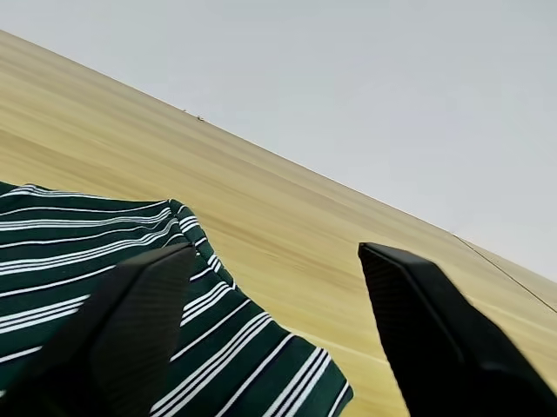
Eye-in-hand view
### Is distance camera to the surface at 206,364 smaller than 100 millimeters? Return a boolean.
False

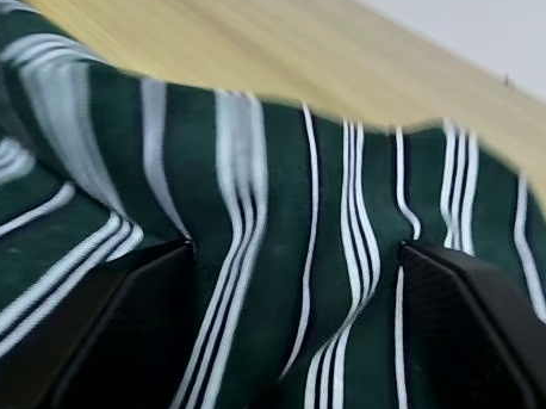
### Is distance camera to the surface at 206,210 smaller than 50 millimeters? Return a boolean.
False

